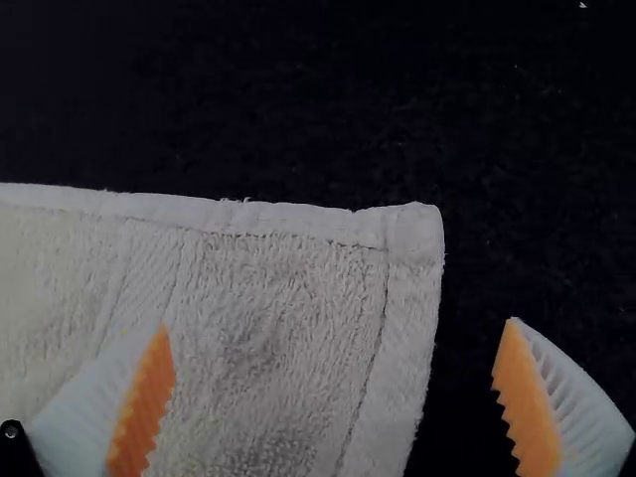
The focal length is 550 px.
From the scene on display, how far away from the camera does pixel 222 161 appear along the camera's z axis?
15.0 cm

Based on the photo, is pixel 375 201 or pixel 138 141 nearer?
pixel 375 201

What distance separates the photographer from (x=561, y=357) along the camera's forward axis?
0.100 m

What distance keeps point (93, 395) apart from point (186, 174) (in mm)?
76

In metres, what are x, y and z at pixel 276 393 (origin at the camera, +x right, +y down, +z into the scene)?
(-0.011, 0.033, 0.121)

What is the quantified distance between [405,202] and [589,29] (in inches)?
3.21

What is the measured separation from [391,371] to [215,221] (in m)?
0.060

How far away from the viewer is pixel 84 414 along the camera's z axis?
8.9 cm

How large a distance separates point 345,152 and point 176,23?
93mm

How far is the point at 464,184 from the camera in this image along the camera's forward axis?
0.128 metres

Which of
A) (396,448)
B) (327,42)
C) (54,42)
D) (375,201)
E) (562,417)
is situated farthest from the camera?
(54,42)

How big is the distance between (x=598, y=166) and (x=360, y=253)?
2.54 inches

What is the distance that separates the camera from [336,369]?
120mm

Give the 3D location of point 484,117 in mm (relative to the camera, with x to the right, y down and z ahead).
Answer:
(41, -34, 133)

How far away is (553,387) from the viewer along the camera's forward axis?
0.307 ft

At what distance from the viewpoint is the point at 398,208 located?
0.424ft

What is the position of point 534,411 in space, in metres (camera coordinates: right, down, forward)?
(0.039, 0.031, 0.093)

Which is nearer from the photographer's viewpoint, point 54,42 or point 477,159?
point 477,159

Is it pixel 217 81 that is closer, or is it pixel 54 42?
pixel 217 81

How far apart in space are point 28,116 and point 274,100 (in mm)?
116

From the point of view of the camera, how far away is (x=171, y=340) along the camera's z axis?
132 mm

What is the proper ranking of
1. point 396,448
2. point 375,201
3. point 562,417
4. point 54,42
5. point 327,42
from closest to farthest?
point 562,417 < point 396,448 < point 375,201 < point 327,42 < point 54,42

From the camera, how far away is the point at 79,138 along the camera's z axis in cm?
17.3
